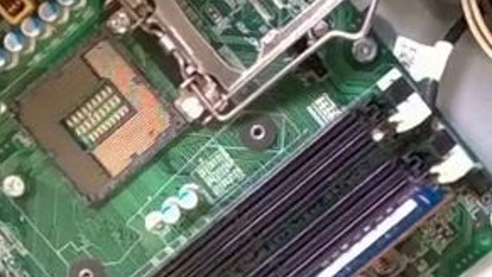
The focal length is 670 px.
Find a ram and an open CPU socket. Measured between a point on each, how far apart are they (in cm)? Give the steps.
Ram: pixel (342, 266), depth ~ 19.5 cm
Open CPU socket: pixel (98, 110), depth ~ 21.7 cm
Difference in the image plane ~ 9.0 cm
Depth difference = 21.7 - 19.5 = 2.2 cm
Straight-line distance = sqrt(difference in the image plane**2 + depth difference**2) = sqrt(9.0**2 + 2.2**2) = 9.3 cm
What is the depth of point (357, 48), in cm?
21.4
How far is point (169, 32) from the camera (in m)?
0.208
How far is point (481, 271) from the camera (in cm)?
23.2
